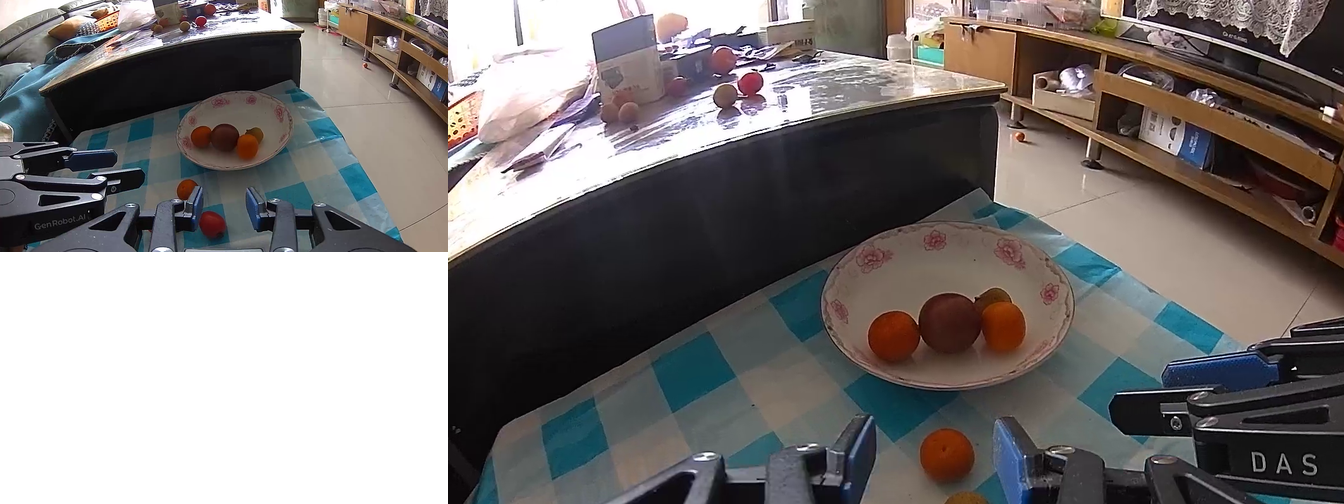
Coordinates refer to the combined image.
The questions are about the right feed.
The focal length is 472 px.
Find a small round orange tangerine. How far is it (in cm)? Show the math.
Location: (945, 453)
Opposite edges: (919, 455), (975, 455)
Size in the image = 975 - 919 = 56 px
Real size ~ 3.2 cm
Depth = focal length * real size / size in the image = 472 * 3.2 / 56 = 27.0 cm
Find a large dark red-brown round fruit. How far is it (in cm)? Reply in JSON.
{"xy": [949, 321], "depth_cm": 30.6}
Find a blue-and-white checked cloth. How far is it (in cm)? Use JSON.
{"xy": [690, 384], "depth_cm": 31.1}
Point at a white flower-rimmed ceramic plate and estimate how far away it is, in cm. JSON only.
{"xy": [867, 255], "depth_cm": 38.1}
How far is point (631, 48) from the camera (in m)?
0.45
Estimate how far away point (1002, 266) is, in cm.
39.3
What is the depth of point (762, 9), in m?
2.08
